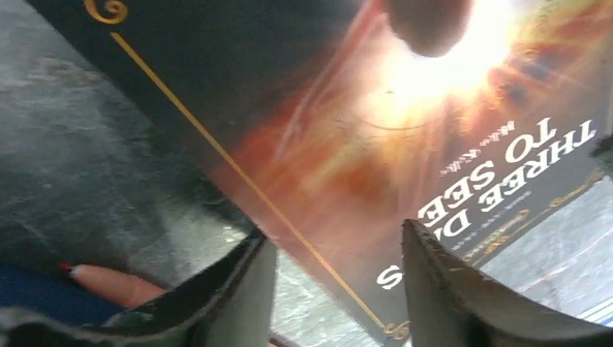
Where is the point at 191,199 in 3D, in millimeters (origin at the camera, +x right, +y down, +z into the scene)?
(-32, 7, 130)

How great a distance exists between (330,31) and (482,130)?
0.241 ft

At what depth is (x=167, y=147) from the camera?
116mm

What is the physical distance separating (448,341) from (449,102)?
76 mm

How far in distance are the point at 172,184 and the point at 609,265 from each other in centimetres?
37.4

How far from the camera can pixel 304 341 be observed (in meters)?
0.211

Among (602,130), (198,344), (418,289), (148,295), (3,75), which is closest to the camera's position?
(198,344)

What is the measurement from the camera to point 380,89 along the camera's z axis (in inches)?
4.64

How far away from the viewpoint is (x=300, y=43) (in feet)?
0.328

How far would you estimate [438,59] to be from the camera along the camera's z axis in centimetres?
12.0

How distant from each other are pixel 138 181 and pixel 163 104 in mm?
30

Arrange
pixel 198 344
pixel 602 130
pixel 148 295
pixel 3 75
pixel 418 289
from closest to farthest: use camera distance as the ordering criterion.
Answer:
pixel 198 344 → pixel 3 75 → pixel 418 289 → pixel 148 295 → pixel 602 130

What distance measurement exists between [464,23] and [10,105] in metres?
0.107

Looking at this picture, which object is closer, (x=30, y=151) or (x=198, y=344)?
(x=198, y=344)

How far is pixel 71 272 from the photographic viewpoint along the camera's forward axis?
128 mm

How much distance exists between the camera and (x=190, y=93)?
9.8 cm

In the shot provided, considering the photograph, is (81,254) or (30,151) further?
(81,254)

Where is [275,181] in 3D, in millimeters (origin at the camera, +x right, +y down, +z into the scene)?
(-8, 2, 122)

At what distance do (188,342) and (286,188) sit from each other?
66 millimetres

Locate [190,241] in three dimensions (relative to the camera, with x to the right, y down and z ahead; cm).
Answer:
(-3.5, 2.1, 14.0)

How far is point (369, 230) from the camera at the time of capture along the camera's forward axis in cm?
15.4

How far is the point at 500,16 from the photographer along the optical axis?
0.391 ft

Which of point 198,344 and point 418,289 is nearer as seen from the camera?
point 198,344
